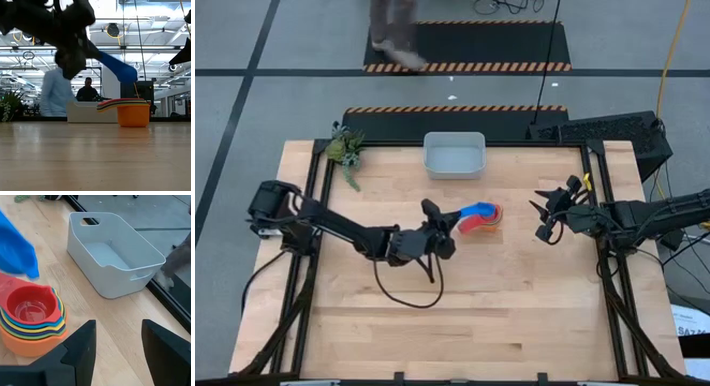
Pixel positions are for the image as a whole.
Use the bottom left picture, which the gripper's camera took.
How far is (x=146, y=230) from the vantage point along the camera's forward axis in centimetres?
274.1

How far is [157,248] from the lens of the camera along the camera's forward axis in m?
2.450

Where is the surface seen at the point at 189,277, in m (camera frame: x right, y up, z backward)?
(1.091, 0.148, -2.148)

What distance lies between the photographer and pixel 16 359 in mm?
240

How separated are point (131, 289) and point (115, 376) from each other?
6.93 inches

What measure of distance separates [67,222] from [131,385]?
0.442 m

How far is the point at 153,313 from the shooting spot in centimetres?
37.2

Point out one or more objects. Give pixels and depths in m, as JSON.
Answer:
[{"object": "blue measuring cup", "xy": [9, 247], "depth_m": 0.194}]

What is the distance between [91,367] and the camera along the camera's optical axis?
0.086 metres

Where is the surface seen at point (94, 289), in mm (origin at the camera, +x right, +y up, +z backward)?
(-2, 2, -374)

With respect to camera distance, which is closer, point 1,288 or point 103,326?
point 1,288

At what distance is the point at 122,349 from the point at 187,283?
2008 mm

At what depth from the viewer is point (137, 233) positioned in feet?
1.361

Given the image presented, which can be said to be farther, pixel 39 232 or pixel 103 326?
pixel 39 232

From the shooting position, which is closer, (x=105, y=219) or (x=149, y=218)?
(x=105, y=219)

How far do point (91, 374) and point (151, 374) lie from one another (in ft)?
0.096

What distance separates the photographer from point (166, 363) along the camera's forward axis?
0.239 ft

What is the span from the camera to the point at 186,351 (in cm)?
6.6
